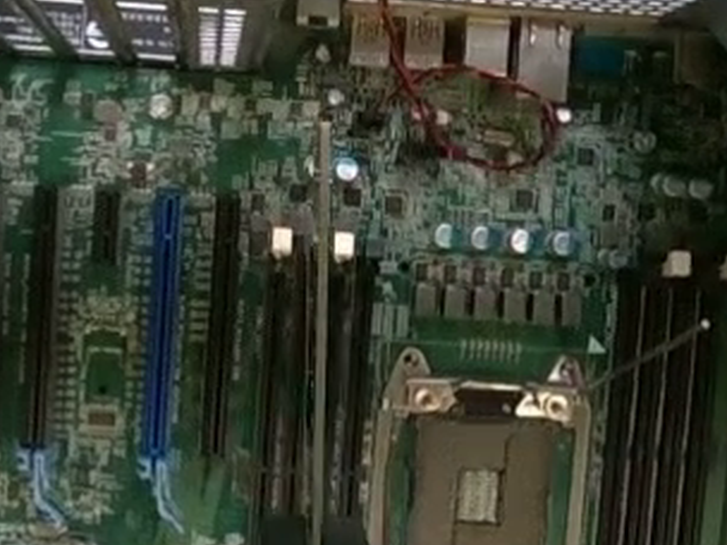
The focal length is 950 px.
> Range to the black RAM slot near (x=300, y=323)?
328 millimetres
